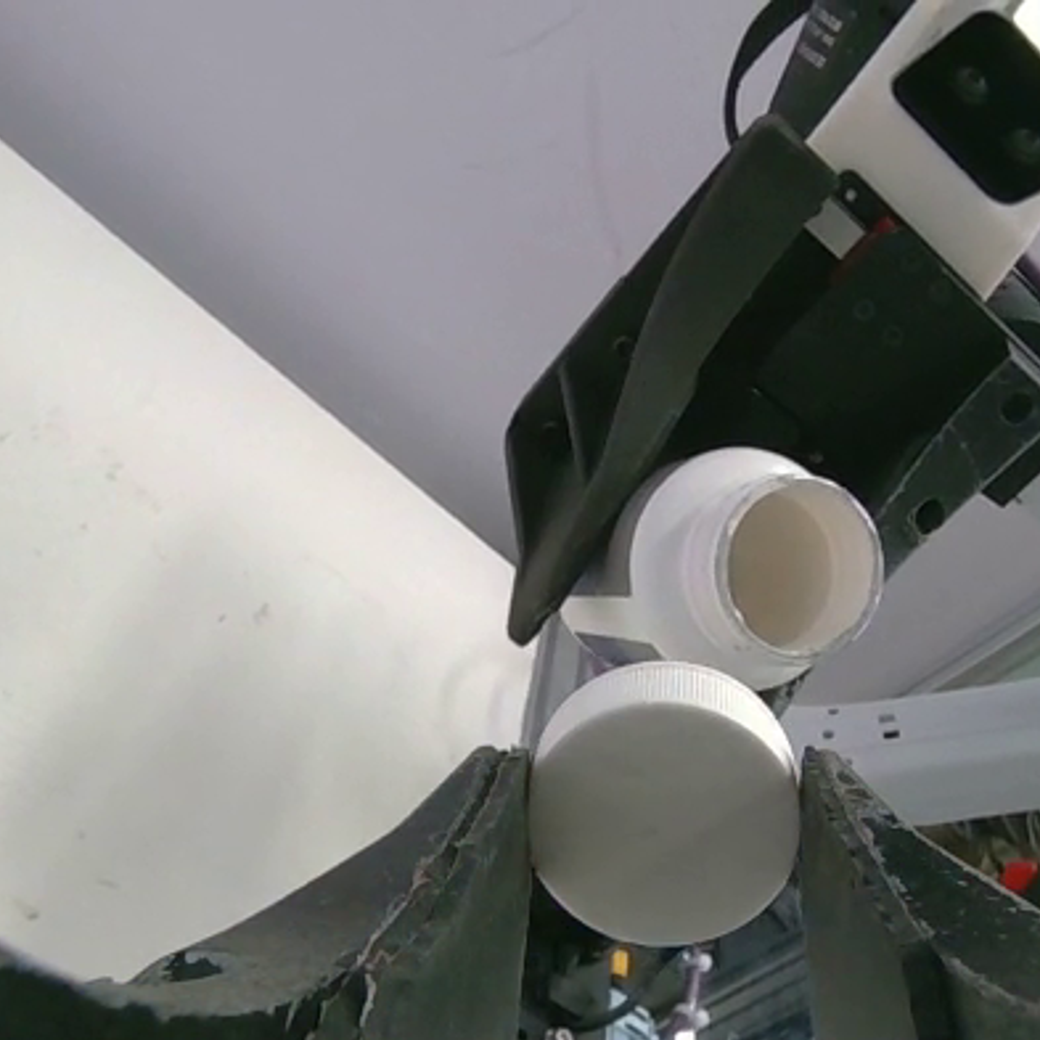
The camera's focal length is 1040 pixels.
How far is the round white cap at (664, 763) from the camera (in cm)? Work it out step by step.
Actual size ~ 4.0 cm
Edges: (664, 662), (664, 946)
Apparent size = 946 - 662 = 284 px
Distance = focal length * actual size / apparent size = 1040 * 4.0 / 284 = 14.6 cm
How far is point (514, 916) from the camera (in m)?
0.11
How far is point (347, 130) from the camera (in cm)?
60.8
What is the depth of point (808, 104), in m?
0.29
